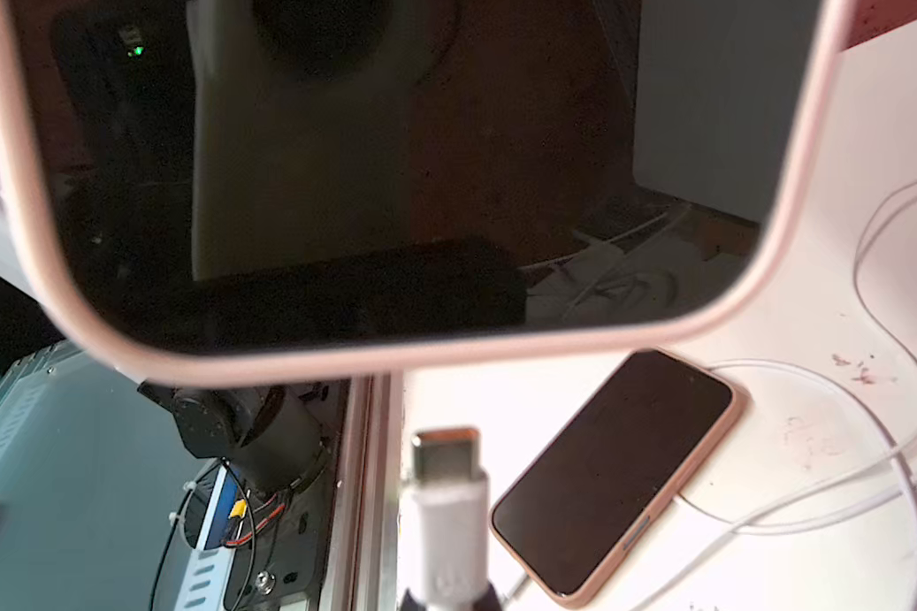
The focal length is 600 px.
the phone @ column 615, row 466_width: 71 millimetres
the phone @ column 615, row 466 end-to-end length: 147 millimetres
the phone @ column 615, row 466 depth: 335 millimetres
